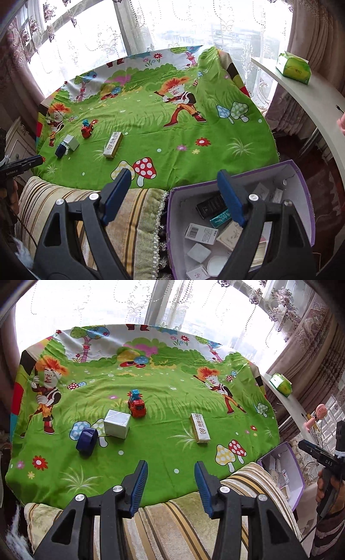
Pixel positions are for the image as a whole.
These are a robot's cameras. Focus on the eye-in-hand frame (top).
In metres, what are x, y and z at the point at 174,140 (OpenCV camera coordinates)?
(-0.001, 0.016, 0.325)

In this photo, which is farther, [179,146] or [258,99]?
[258,99]

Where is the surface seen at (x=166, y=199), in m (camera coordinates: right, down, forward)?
(-0.015, 0.125, 0.231)

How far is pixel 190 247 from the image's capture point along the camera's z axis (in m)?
0.211

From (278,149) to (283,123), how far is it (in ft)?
0.723

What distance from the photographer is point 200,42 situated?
0.547 metres

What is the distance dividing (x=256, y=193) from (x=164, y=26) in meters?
0.759

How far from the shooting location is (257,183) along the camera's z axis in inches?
11.04

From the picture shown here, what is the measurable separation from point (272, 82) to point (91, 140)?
1.081 metres

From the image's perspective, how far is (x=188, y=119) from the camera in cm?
37.3

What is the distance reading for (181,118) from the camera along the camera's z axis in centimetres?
37.4

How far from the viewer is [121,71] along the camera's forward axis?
57.6cm

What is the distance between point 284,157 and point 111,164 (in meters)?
1.147

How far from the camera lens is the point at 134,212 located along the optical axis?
174mm

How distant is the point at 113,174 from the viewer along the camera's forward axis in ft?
0.927

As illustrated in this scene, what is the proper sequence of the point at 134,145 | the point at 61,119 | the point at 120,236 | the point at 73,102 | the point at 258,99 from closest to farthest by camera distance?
1. the point at 120,236
2. the point at 134,145
3. the point at 61,119
4. the point at 73,102
5. the point at 258,99

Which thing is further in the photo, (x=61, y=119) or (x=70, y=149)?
(x=61, y=119)
